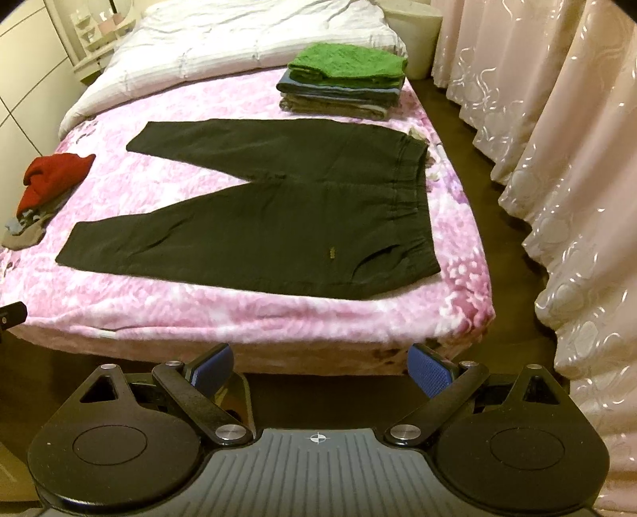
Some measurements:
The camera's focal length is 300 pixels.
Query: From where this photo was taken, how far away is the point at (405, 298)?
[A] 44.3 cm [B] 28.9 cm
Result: [A]
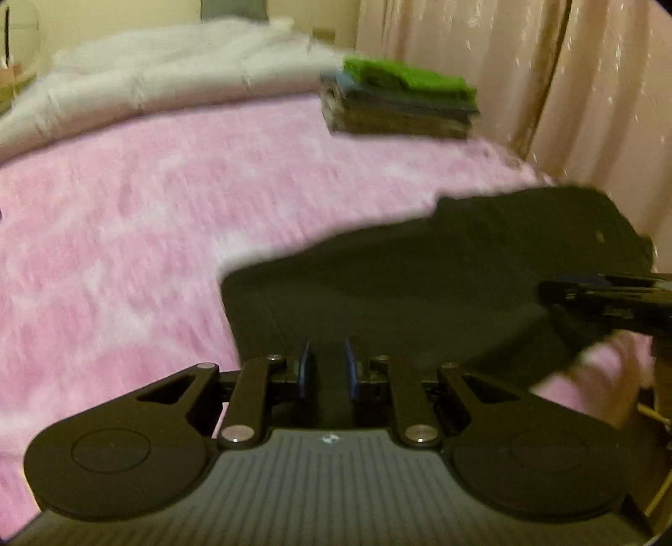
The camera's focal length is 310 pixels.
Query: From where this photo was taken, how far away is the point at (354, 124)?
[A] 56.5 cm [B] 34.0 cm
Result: [A]
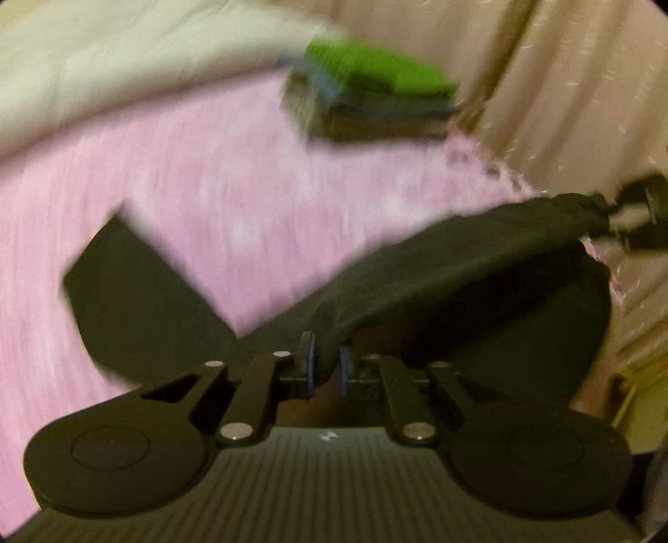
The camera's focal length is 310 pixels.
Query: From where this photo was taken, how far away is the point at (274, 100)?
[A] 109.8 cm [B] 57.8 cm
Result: [B]
